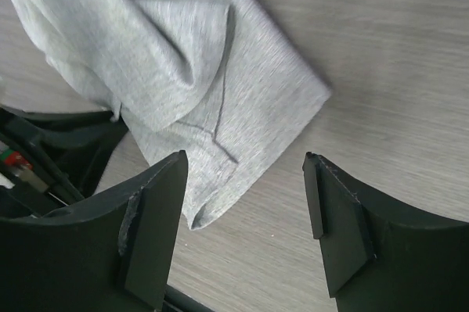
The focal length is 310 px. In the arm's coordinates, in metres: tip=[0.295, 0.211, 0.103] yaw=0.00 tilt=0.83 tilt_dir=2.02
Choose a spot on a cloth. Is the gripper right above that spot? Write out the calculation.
Cloth: at (149, 24)
Spot straight below the gripper: (296, 135)
Error right in the picture ≈ -0.094 m
Error up in the picture ≈ 0.078 m
Picture right, in the arm's axes = (cos(yaw), sin(yaw)) = (cos(0.00), sin(0.00)) = (1.000, 0.000)
Picture up, in the arm's axes = (-sin(yaw), cos(yaw)) = (0.000, 1.000)
Move = error right · picture right + error up · picture up = -0.094 · (1.000, 0.000) + 0.078 · (0.000, 1.000) = (-0.094, 0.078) m
Goal = tip + move = (0.295, 0.211) + (-0.094, 0.078) = (0.201, 0.289) m
Distance to move = √((-0.094)² + 0.078²) = 0.122 m
Lined up (within 0.02 m)? 0.122 ≥ 0.02, so no
